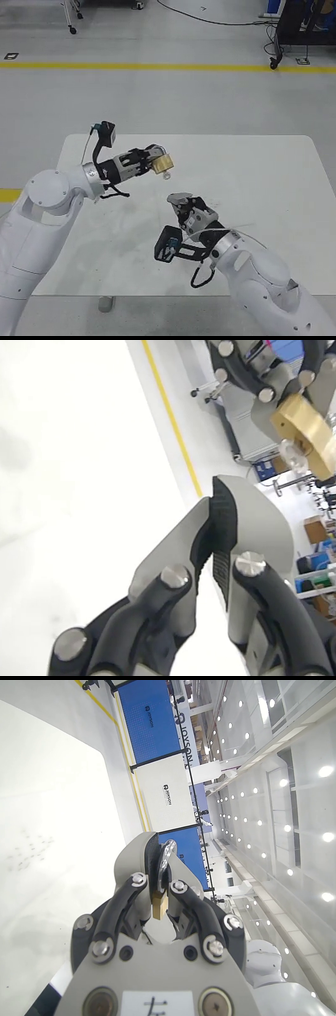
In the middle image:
Looking at this photo, what's the depth of point (180, 484), in inches?
Close to 86.6 inches.
What's the camera depth reading for point (102, 524), in inches?
It's about 17.3 inches away.
How far does point (32, 501) lie from the point of view of this shot, in inches?
14.3 inches, roughly.
Using depth, how far is point (32, 501) from point (87, 616), in inches?
Looks like 6.1 inches.
Is point (161, 405) set back farther from the camera than point (222, 420)?
no
Give me the range from the camera to point (0, 607). (Unit: inches)
It's about 11.9 inches away.
Point (87, 616) — depth, in inches?
Around 14.7 inches.
